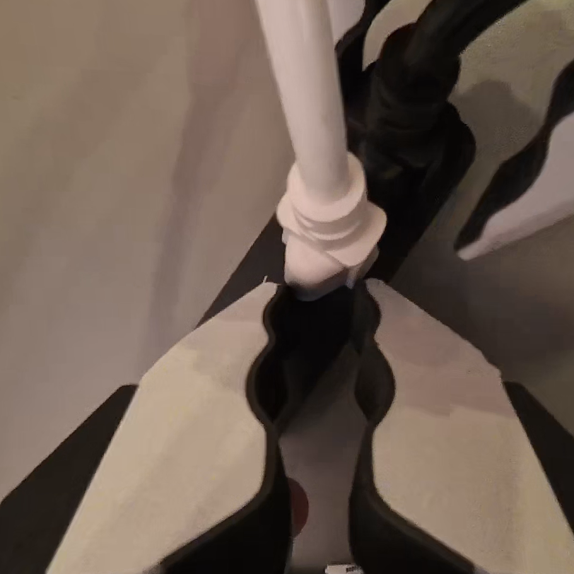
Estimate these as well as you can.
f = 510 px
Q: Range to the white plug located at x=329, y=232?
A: About 3.9 inches.
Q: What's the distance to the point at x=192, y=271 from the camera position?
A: It's roughly 6.8 inches from the lens.
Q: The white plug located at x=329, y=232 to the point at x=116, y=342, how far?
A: I'd say 4.1 inches.
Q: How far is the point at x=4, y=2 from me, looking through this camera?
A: That's 7.2 inches.
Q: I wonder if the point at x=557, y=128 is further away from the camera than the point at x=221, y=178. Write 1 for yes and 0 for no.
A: 0
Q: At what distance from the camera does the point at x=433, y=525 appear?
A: Somewhere near 2.5 inches.
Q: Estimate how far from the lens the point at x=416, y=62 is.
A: About 3.4 inches.
